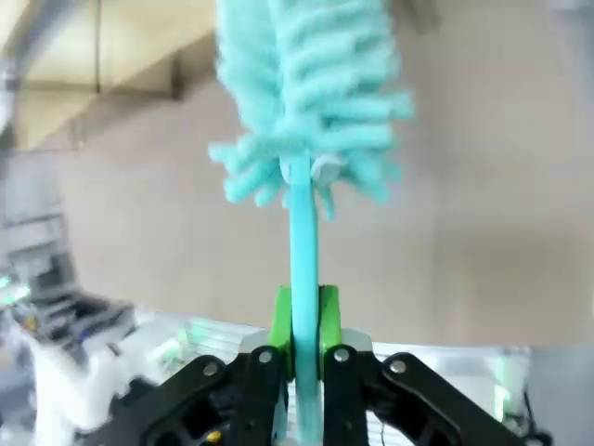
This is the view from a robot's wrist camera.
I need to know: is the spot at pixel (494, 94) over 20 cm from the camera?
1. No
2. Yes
2. Yes
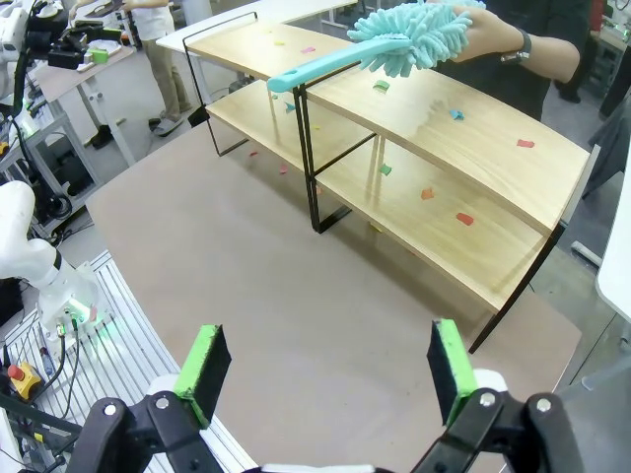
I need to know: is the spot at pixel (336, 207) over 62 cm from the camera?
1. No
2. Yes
2. Yes
